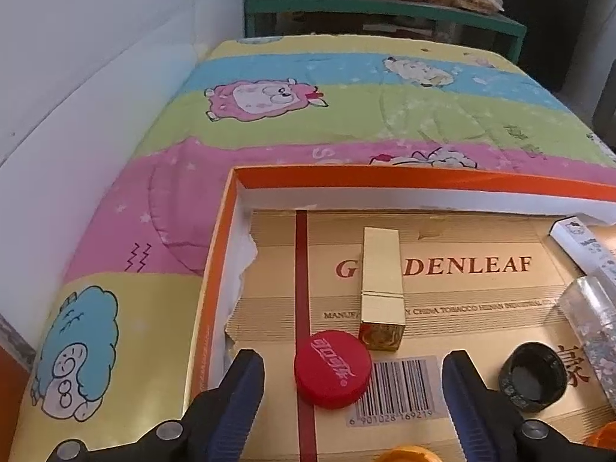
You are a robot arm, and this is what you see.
For my lab report, what is the width of the loose red cap?

29 mm.

i need the depth for the loose red cap

131 mm.

